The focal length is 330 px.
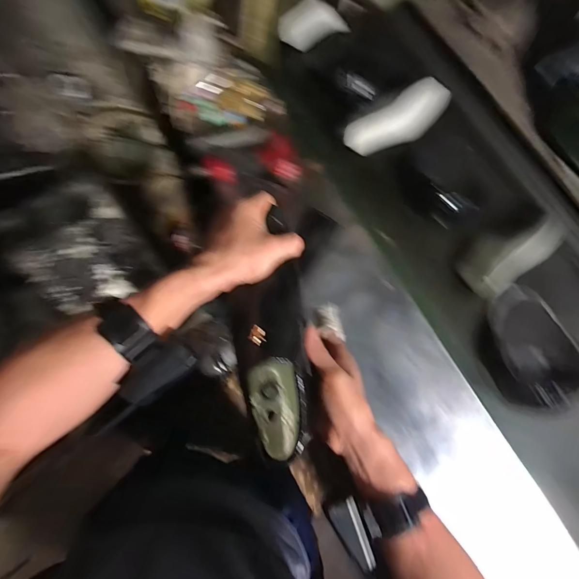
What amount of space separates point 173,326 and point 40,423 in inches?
4.89

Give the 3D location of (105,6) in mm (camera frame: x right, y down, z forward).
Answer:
(-499, -770, 898)

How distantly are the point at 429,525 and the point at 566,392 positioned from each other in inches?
19.07

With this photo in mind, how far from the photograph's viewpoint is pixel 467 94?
2.539 feet

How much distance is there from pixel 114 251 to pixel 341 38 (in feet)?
2.42

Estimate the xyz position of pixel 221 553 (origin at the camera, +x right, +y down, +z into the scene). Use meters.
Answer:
(-0.065, 0.252, 0.315)

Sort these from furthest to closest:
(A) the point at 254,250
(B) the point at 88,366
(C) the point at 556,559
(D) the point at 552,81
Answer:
(D) the point at 552,81 > (C) the point at 556,559 > (A) the point at 254,250 > (B) the point at 88,366

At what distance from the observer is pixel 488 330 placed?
2.186 feet

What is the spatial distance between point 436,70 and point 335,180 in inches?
15.29

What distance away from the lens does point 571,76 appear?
2.314 ft

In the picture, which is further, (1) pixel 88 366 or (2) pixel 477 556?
(2) pixel 477 556

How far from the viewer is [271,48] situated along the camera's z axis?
0.78 m

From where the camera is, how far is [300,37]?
781mm

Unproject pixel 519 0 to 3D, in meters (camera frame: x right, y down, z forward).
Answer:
(0.549, -0.689, 0.788)

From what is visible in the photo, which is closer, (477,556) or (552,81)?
(477,556)

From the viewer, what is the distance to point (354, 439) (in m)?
0.34

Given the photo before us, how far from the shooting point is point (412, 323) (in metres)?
0.65

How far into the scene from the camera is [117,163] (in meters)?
0.90

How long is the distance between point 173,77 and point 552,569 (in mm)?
1148

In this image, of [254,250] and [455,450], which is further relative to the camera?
[455,450]

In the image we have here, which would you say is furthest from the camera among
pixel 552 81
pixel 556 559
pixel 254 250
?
pixel 552 81

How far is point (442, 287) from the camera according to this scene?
0.71 meters

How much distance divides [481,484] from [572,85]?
850mm
